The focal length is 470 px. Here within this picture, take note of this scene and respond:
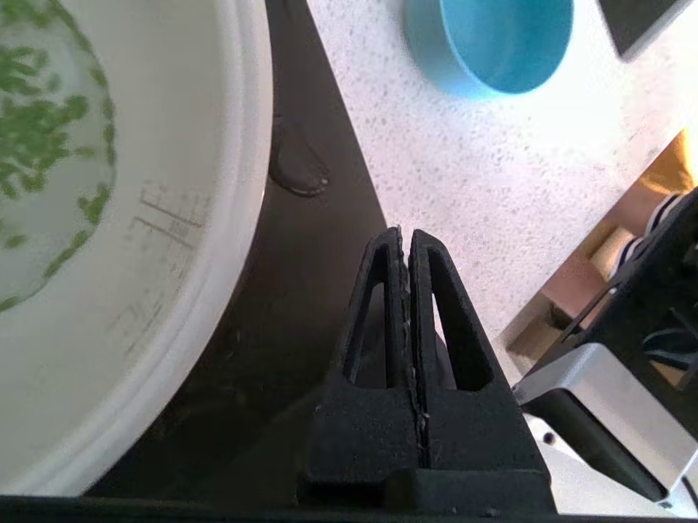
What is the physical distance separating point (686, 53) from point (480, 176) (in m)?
0.28

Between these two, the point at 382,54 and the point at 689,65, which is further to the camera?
the point at 689,65

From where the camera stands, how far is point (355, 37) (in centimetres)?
32.7

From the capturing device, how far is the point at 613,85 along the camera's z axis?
1.412ft

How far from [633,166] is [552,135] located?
107 mm

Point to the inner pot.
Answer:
(201, 219)

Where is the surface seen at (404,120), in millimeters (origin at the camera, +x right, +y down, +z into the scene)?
(42, -105, 352)

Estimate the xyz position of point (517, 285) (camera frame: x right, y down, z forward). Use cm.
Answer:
(14.8, 2.1, 41.1)

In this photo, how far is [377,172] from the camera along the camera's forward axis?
346 mm

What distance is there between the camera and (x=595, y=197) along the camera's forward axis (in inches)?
17.20

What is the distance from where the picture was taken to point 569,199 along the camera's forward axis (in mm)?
428

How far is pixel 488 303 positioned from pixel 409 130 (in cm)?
16.0

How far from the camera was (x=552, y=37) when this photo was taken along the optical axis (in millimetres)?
345

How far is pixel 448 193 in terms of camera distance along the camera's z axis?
376 mm

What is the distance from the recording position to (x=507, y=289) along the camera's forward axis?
40.8cm

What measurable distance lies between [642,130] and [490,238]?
0.20 metres
